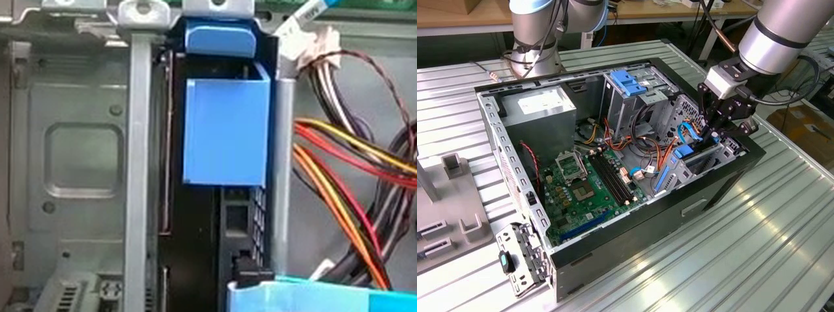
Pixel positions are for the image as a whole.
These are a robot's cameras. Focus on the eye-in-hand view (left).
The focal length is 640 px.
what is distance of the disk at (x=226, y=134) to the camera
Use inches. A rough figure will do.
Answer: 6 inches
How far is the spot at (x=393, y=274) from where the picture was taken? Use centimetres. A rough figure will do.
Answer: 33 centimetres
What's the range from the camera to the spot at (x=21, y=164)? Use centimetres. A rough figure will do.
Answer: 31 centimetres
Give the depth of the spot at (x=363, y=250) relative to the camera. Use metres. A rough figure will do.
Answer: 0.25 metres
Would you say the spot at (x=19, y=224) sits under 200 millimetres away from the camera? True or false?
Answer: false
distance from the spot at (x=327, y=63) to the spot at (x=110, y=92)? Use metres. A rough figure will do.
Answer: 0.10 metres
